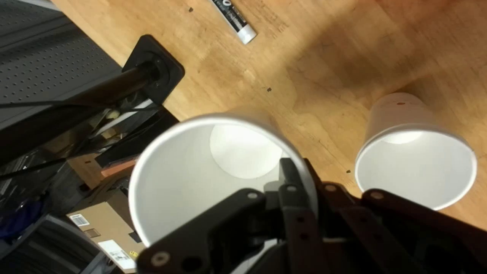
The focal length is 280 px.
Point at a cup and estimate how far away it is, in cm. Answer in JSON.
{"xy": [214, 157], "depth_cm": 23.0}
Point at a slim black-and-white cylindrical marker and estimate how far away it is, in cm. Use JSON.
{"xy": [236, 20], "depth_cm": 31.8}
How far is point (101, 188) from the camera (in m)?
1.042
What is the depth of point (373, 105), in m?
0.328
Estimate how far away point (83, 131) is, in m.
1.617
